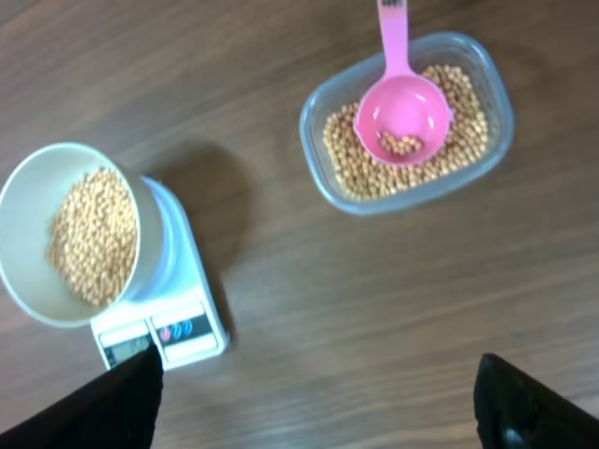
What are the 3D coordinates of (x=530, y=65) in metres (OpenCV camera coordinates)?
(0.209, -0.144, 0.352)

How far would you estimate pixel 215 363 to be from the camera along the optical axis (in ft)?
1.459

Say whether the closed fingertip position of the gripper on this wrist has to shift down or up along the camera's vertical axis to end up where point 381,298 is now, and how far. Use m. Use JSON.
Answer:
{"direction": "down", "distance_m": 0.038}

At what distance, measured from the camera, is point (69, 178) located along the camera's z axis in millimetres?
428

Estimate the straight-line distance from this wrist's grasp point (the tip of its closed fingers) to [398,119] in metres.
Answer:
0.299

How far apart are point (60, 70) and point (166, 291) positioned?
1.037ft

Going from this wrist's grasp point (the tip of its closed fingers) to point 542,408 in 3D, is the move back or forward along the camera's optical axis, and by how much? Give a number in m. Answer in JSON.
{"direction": "back", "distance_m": 0.029}

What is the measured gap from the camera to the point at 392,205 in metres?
0.316

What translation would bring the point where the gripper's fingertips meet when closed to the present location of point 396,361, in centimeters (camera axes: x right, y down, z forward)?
(8.9, 9.7, 29.1)

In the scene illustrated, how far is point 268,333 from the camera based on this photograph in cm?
42.6

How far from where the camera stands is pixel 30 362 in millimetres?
524

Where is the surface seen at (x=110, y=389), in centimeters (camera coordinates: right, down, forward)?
(-3.4, 3.0, 7.4)

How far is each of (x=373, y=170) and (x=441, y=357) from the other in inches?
7.34

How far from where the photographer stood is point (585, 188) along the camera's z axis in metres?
0.338

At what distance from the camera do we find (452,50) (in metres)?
0.311

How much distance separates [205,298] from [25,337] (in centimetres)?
27.8

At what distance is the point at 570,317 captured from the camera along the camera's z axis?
340 millimetres

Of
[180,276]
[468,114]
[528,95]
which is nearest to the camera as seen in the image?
[468,114]

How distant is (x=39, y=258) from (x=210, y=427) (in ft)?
0.834

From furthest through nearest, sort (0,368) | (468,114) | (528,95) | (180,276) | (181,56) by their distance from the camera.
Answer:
(0,368) > (181,56) > (180,276) > (528,95) > (468,114)

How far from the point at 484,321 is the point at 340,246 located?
15.1 cm

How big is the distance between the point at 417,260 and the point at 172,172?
0.930 ft

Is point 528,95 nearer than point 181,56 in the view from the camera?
Yes

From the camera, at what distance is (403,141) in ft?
1.163

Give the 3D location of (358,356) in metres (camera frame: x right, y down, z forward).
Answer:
(0.059, 0.130, 0.397)

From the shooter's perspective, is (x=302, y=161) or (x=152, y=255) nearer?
(x=152, y=255)

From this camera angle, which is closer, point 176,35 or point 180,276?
point 180,276
